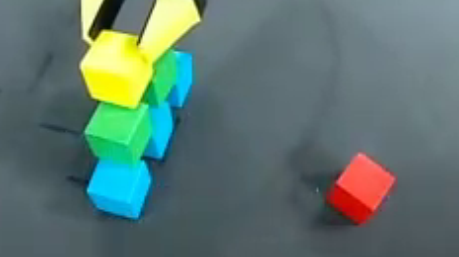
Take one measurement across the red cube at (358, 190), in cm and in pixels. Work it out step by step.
Physical size ≈ 4.1 cm
Edge pixels: (342, 214), (378, 164)
Size in the image = √((378 − 342)² + (214 − 164)²) = 62 px
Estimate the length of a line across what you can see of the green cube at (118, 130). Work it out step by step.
Physical size ≈ 3.3 cm
Edge pixels: (118, 105), (118, 161)
Size in the image = 161 − 105 = 56 px
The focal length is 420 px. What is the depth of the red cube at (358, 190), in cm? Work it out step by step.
Distance = focal length × physical size ÷ size in the image = 420 × 4.1 ÷ 62 = 27.8 cm
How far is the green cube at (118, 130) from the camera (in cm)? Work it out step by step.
Distance = focal length × physical size ÷ size in the image = 420 × 3.3 ÷ 56 = 24.8 cm
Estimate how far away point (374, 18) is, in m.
0.361
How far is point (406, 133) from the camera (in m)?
0.305
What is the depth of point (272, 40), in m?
0.346
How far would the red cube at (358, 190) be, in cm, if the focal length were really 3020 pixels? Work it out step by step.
Distance = focal length × physical size ÷ size in the image = 3020 × 4.1 ÷ 62 = 199.7 cm
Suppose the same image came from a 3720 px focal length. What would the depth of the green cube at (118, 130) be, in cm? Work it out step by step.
Distance = focal length × physical size ÷ size in the image = 3720 × 3.3 ÷ 56 = 219.2 cm
